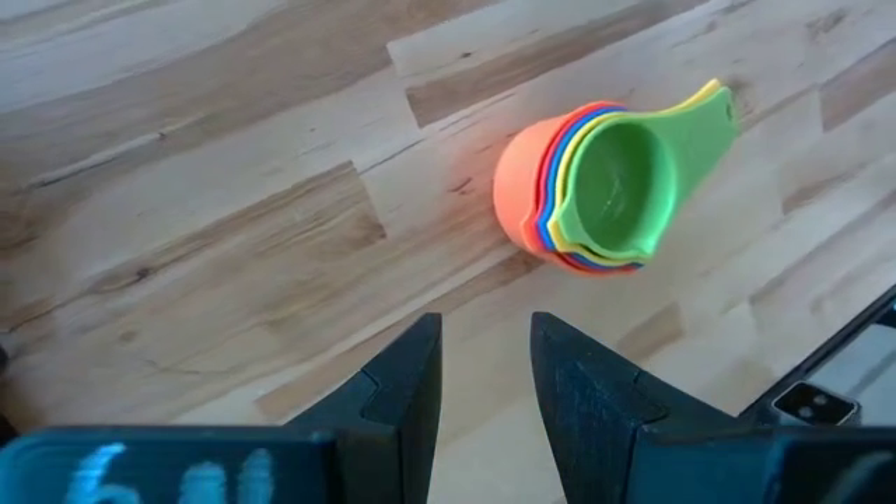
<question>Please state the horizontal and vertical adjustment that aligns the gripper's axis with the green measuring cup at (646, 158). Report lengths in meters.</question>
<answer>right: 0.087 / up: 0.024</answer>
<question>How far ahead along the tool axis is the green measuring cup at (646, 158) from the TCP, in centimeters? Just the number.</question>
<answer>13.4</answer>
